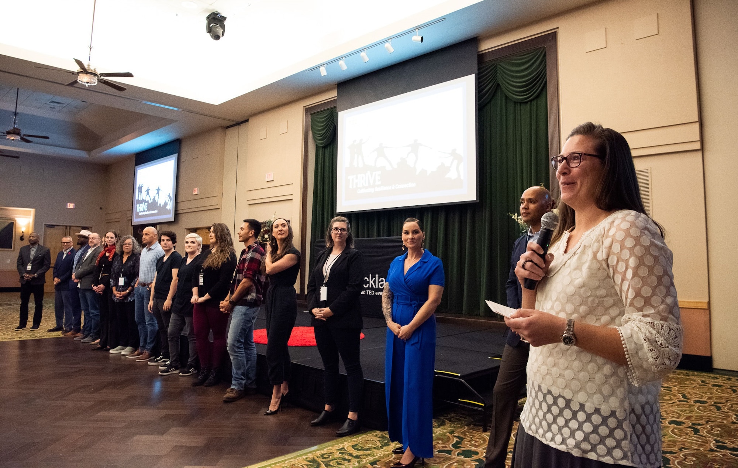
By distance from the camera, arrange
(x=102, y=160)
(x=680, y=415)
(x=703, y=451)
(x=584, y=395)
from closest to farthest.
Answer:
(x=584, y=395) → (x=703, y=451) → (x=680, y=415) → (x=102, y=160)

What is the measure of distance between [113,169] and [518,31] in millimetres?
15013

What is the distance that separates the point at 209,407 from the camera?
3.60 meters

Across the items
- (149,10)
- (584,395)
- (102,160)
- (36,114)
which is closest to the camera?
(584,395)

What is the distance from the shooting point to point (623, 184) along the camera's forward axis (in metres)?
1.02

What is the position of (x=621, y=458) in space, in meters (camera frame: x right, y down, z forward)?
(0.53, 0.47, 0.94)

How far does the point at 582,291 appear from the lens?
1.00 m

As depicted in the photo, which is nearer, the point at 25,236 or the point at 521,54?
the point at 521,54

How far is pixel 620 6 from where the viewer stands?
17.6 feet

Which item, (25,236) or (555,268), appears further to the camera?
(25,236)

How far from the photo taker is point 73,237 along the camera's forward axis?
15.6 m

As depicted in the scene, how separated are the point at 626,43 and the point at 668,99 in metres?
0.87

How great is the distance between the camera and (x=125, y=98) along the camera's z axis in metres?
9.48

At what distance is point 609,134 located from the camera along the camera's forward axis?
1.04 metres

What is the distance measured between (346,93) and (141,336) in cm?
531

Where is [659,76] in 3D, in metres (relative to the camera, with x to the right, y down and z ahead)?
(3.23, -1.74, 4.98)

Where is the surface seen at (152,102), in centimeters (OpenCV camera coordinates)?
(-466, -283, 968)

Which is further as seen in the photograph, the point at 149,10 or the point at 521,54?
the point at 149,10

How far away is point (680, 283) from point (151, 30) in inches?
359

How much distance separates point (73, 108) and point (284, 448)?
1332 centimetres

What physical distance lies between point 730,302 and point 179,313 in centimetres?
557

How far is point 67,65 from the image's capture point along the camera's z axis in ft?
26.2

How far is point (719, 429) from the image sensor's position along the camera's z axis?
2.96m
